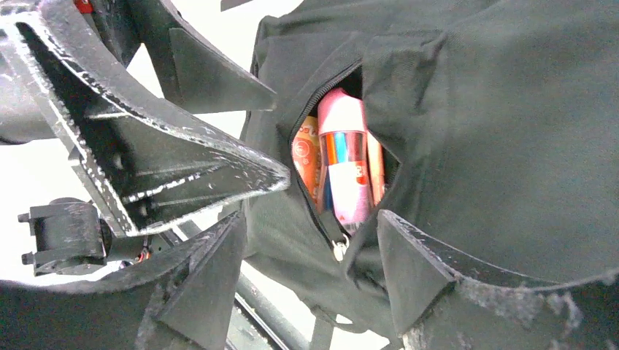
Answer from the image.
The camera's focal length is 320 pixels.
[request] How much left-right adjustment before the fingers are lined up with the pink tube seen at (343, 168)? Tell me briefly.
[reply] Roughly 0.026 m to the right.
